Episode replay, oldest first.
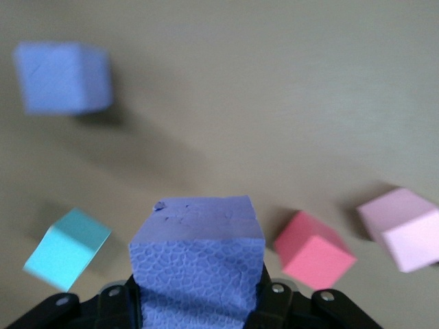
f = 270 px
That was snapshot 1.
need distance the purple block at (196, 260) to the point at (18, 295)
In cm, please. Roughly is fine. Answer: 45 centimetres
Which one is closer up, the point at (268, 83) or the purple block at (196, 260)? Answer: The purple block at (196, 260)
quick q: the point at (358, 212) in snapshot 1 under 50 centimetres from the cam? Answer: Yes
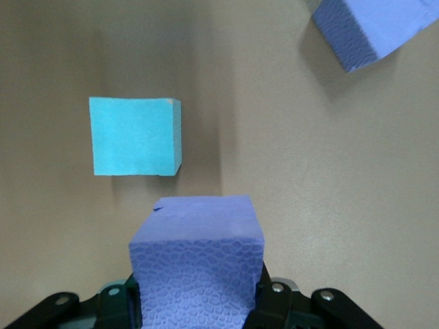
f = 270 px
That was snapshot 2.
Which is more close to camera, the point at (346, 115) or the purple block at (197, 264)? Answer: The purple block at (197, 264)
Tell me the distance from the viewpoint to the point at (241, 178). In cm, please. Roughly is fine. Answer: 26 centimetres
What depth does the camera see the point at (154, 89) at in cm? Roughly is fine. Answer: 25 centimetres
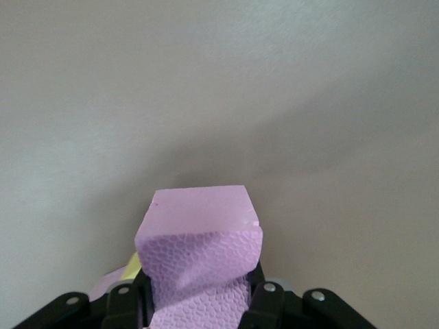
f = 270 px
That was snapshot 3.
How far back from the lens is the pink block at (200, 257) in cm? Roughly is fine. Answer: 12 centimetres
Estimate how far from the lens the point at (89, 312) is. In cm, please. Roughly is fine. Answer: 11 centimetres
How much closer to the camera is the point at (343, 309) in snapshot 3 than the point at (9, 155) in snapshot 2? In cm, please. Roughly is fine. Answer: 18 centimetres
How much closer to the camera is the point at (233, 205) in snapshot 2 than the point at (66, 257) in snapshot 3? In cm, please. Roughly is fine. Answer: 20 centimetres
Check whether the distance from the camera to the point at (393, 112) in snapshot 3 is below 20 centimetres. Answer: No
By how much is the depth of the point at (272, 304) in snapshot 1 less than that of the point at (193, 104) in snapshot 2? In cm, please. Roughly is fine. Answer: 15 centimetres
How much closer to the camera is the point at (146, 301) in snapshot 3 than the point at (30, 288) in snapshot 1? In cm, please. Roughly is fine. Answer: 28 centimetres
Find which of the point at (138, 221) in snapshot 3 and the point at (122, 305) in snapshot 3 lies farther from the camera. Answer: The point at (138, 221) in snapshot 3
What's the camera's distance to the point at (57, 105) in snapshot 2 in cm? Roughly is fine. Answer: 26 centimetres
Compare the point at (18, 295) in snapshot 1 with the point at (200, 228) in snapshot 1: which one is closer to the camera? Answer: The point at (200, 228) in snapshot 1
